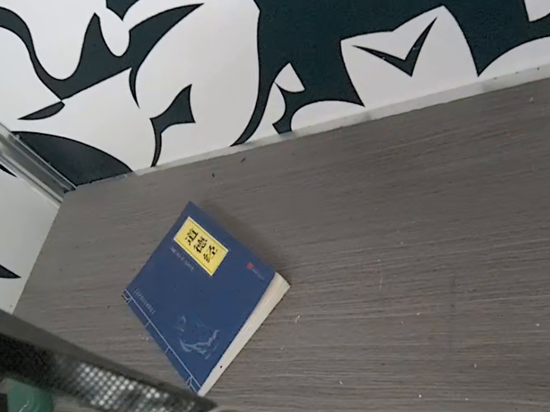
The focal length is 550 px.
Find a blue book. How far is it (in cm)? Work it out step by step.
Pixel: (203, 291)
Edges: (160, 346), (241, 243)
Span in pixels = √((241 − 160)² + (346 − 243)²) = 131 px
True span ≈ 12.7 cm
Depth = focal length × true span ÷ span in pixels = 550 × 12.7 ÷ 131 = 53.3 cm
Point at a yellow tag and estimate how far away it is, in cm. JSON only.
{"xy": [198, 243], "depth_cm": 59.8}
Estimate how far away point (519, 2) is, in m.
0.478
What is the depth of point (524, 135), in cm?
46.9
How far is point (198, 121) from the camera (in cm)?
70.4
